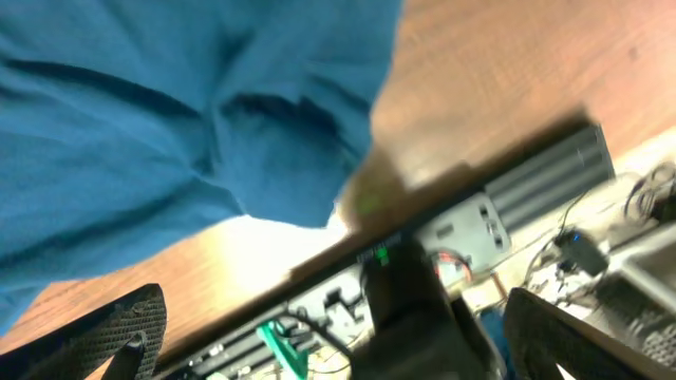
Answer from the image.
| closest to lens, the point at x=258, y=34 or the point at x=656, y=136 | the point at x=258, y=34 |
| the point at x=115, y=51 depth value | 238 mm |
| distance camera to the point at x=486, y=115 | 278 mm |
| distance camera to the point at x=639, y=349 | 1288 mm |
